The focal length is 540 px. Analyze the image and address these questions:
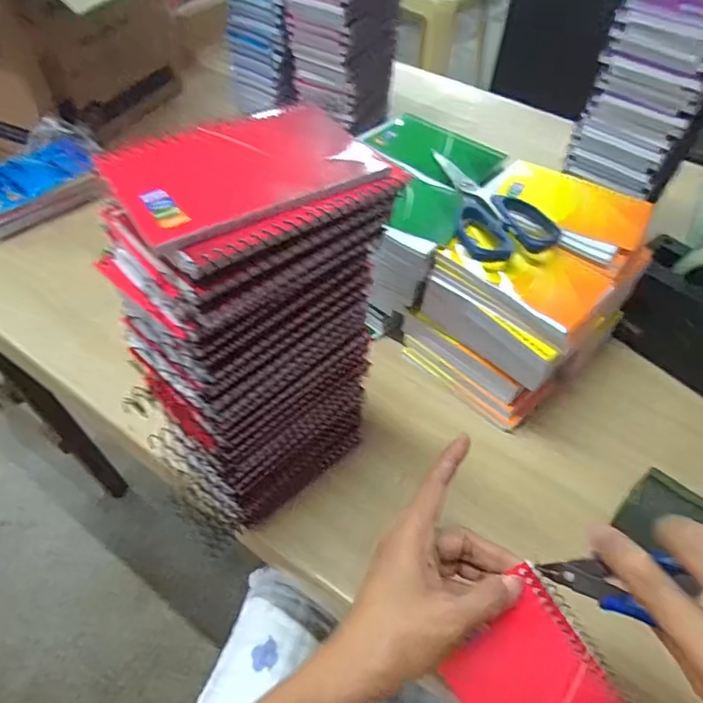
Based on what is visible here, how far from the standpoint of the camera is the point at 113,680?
4.034 feet

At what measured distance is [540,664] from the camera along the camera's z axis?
310 mm

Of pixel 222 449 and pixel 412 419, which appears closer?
pixel 222 449

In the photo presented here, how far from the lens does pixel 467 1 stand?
2.33 metres

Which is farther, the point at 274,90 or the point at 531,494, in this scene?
the point at 274,90

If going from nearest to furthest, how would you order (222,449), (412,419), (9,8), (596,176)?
(222,449), (412,419), (596,176), (9,8)

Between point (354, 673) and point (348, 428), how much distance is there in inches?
8.48

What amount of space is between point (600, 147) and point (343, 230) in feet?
1.36

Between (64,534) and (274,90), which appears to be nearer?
(274,90)

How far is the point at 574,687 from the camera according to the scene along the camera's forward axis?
1.008 feet

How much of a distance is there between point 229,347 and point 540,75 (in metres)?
2.40

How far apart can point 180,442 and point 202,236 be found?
0.12 meters

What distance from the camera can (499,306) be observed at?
0.44m

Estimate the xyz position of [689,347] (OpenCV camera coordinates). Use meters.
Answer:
(0.338, -0.004, 0.539)

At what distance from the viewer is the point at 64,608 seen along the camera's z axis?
4.321 feet

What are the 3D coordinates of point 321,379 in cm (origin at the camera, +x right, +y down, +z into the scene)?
(-2.1, 2.0, 37.6)

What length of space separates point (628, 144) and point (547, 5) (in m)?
1.97

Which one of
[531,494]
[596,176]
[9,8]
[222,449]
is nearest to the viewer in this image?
[222,449]

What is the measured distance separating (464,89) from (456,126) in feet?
0.61

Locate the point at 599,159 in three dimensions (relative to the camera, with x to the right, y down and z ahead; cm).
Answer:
(26.2, -20.3, 57.0)

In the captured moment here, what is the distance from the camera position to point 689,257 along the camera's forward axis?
536 millimetres

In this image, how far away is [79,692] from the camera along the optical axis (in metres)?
1.20

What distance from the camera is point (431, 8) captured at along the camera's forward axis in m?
2.28
